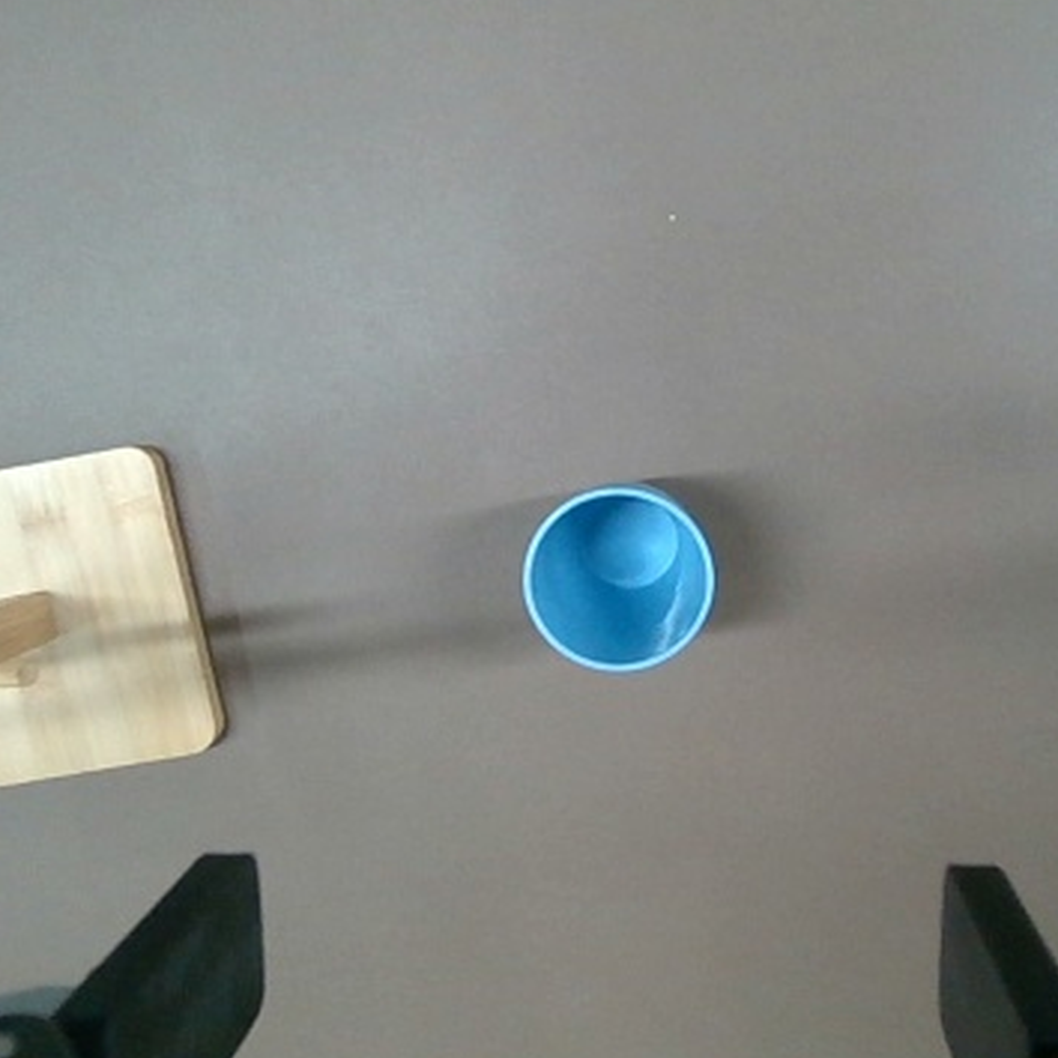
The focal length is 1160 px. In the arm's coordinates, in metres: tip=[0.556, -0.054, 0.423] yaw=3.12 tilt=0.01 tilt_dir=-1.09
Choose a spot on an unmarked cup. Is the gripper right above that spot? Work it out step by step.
Unmarked cup: pixel (617, 581)
Spot straight below the gripper: (662, 552)
Error right in the picture ≈ -0.023 m
Error up in the picture ≈ -0.014 m
Picture right, in the arm's axes = (cos(yaw), sin(yaw)) = (cos(3.12), sin(3.12)) = (-1.000, 0.022)
Picture up, in the arm's axes = (-sin(yaw), cos(yaw)) = (-0.022, -1.000)
Move = error right * picture right + error up * picture up = -0.023 * (-1.000, 0.022) + (-0.014) * (-0.022, -1.000) = (0.023, 0.013) m
Target = tip + move = (0.556, -0.054) + (0.023, 0.013) = (0.579, -0.041) m
Length of the move = sqrt(0.023^2 + 0.013^2) = 0.026 m
Lined up (within 0.02 m)? 0.026 >= 0.02, so no
